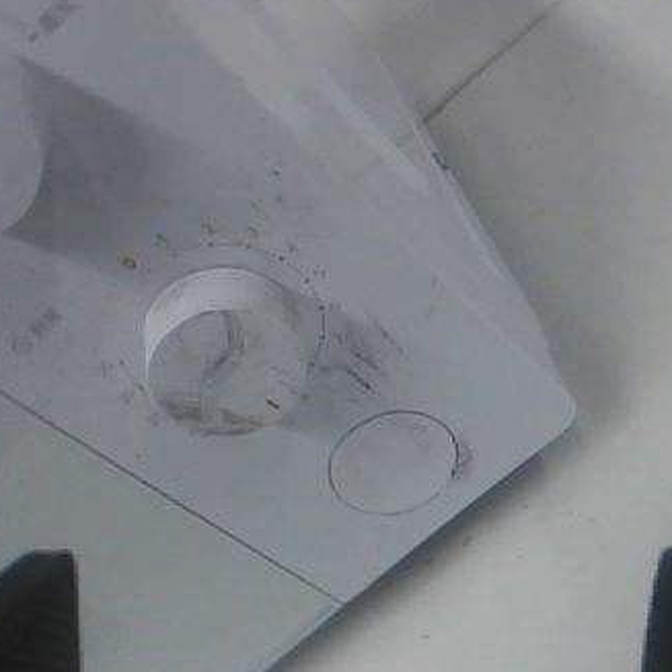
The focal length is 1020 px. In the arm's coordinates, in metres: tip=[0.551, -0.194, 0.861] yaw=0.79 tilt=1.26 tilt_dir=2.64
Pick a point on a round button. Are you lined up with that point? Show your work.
Round button: pixel (393, 463)
Going straight down, the gripper lands: below the image
Offset right in the image ≈ -0.060 m
Offset up in the image ≈ 0.112 m
Image right, in the arm's axes = (cos(yaw), sin(yaw)) = (cos(0.79), sin(0.79)) = (0.704, 0.710)
Image up, in the arm's axes = (-sin(yaw), cos(yaw)) = (-0.710, 0.704)
Move = offset right × image right + offset up × image up = -0.060 × (0.704, 0.710) + 0.112 × (-0.710, 0.704) = (-0.122, 0.036) m
Goal = tip + move = (0.551, -0.194) + (-0.122, 0.036) = (0.429, -0.158) m
Length of the move = √((-0.122)² + 0.036²) = 0.127 m
Lined up (within 0.02 m)? 0.127 ≥ 0.02, so no
